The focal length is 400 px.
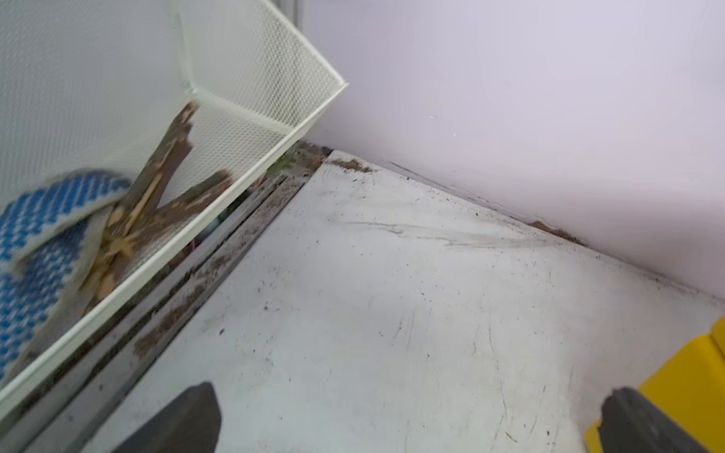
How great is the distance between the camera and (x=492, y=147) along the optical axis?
43.7 centimetres

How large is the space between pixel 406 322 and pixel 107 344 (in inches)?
9.48

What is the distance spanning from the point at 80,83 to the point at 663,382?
382 millimetres

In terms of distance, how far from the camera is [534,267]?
16.75 inches

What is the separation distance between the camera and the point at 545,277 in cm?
41.7

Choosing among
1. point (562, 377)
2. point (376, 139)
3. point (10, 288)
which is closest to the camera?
point (10, 288)

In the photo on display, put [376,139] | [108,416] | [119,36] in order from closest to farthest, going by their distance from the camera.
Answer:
[119,36] < [108,416] < [376,139]

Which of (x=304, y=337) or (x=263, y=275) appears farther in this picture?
(x=263, y=275)

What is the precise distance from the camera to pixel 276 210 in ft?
1.49

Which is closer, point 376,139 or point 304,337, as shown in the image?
point 304,337

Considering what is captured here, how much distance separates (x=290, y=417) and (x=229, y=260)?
0.16 meters

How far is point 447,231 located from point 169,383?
0.927 feet

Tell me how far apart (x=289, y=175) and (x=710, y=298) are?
20.06 inches

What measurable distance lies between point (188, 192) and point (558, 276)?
1.198ft

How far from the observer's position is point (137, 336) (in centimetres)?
36.3

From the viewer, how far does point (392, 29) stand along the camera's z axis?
0.41m

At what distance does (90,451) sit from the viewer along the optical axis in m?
0.30

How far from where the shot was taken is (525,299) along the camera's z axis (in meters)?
0.40

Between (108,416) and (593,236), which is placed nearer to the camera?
(108,416)

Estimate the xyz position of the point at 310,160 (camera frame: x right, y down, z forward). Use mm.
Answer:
(-64, -82, 524)

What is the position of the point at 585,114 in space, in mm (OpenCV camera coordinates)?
(224, -105, 367)

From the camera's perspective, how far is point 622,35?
31.2 centimetres

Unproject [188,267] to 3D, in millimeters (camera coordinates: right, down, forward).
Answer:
(-160, 34, 408)
